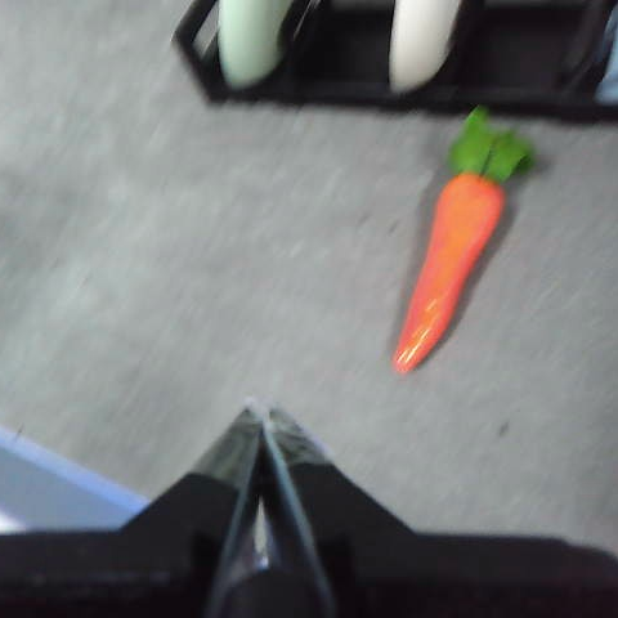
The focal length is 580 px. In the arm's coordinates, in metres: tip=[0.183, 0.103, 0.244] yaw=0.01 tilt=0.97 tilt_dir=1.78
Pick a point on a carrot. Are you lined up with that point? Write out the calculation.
Carrot: at (486, 157)
Spot straight below the gripper: (377, 572)
Offset right in the image: about 0.101 m
Offset up in the image: about 0.239 m
Image right, in the arm's axes = (cos(yaw), sin(yaw)) = (cos(0.01), sin(0.01)) = (1.000, 0.010)
Image up, in the arm's axes = (-sin(yaw), cos(yaw)) = (-0.010, 1.000)
Move = offset right * image right + offset up * image up = 0.101 * (1.000, 0.010) + 0.239 * (-0.010, 1.000) = (0.099, 0.240) m
Goal = tip + move = (0.183, 0.103) + (0.099, 0.240) = (0.282, 0.343) m
Distance to move = sqrt(0.099^2 + 0.240^2) = 0.260 m
Lined up (within 0.02 m)? 0.260 >= 0.02, so no
